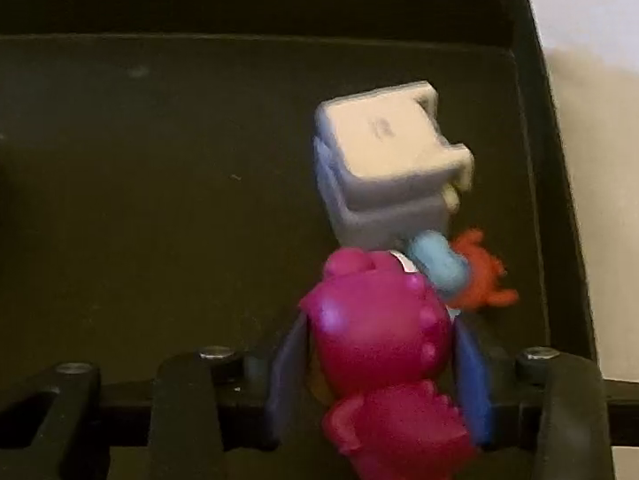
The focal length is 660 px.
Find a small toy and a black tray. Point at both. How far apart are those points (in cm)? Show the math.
Small toy: at (389, 177), depth: about 20.6 cm
Black tray: at (139, 217), depth: about 24.2 cm
Gap across the image: about 9.7 cm
Depth gap = 24.2 - 20.6 = 3.6 cm
Distance = sqrt(gap across the image^2 + depth gap^2) = sqrt(9.7^2 + 3.6^2) = 10.3 cm
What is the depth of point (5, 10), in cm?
32.2
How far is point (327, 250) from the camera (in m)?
0.23
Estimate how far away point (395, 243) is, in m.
0.22
